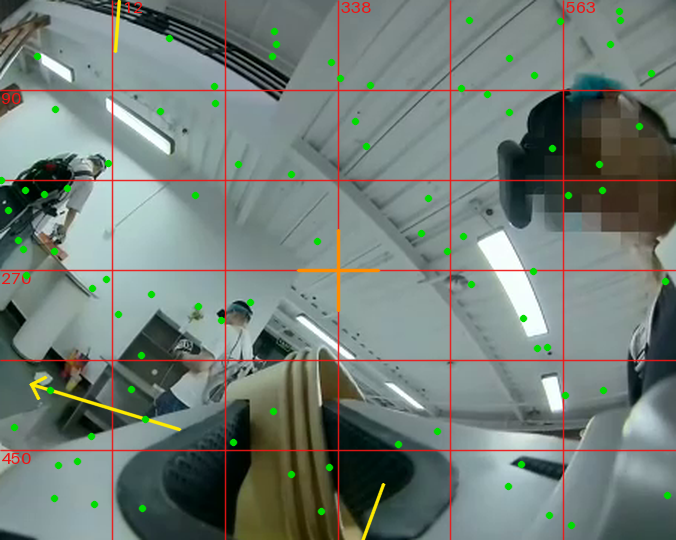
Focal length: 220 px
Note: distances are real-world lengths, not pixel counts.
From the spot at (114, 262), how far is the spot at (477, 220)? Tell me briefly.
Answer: 10.4 ft or so.
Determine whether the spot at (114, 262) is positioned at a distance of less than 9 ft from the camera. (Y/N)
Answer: Y
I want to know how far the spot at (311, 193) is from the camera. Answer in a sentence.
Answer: The spot at (311, 193) sits about 6.9 ft away.
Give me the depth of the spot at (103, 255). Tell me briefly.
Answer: About 4.7 ft from the camera.
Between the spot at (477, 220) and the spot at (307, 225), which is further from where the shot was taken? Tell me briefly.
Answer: The spot at (307, 225), by depth.
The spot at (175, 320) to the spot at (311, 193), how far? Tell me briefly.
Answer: 5.8 ft or so.
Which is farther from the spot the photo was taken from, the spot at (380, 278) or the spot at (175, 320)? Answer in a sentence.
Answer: My answer is the spot at (380, 278).
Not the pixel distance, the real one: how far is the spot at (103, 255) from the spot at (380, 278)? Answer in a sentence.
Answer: The distance is about 9.5 ft.
